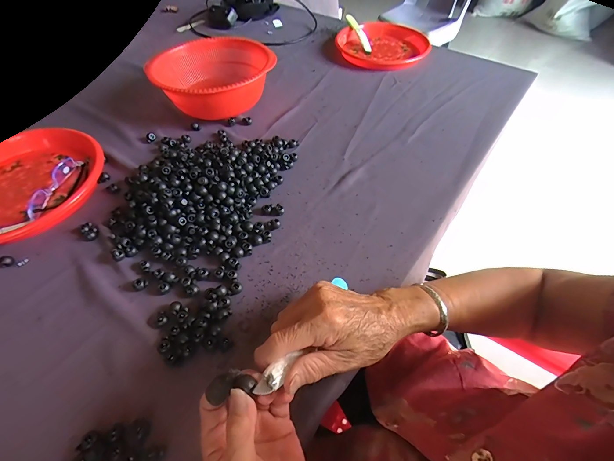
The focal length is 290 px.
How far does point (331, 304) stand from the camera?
0.813 feet

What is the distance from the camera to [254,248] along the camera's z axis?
0.412 meters

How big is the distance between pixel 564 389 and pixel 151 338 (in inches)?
15.23

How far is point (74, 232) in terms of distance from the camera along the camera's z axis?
0.428 m

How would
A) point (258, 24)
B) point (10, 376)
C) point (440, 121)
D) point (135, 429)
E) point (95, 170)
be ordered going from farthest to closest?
point (258, 24), point (440, 121), point (95, 170), point (10, 376), point (135, 429)

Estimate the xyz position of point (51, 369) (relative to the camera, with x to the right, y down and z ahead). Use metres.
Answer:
(-0.286, 0.155, 0.328)

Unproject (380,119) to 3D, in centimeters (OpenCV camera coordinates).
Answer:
(14.3, -21.6, 57.0)

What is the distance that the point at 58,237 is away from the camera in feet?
1.390

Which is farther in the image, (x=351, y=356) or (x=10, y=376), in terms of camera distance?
(x=10, y=376)

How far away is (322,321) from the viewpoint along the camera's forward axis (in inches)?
9.27

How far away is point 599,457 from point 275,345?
0.202 m

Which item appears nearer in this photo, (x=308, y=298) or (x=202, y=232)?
(x=308, y=298)

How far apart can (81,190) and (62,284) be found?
0.554 feet

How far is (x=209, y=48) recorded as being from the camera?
1.997 ft

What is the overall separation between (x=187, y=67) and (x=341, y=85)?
32.8 centimetres

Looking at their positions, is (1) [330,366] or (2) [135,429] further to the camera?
(2) [135,429]

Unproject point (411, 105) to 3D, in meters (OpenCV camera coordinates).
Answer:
(0.213, -0.255, 0.598)

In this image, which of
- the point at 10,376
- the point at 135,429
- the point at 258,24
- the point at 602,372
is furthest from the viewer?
the point at 258,24

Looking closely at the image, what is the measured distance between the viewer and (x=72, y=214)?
1.487 ft

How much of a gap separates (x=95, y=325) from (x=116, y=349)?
46 mm

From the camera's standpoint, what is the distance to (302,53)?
2.358ft

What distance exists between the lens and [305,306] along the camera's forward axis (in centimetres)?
25.7

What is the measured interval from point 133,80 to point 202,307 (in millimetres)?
585
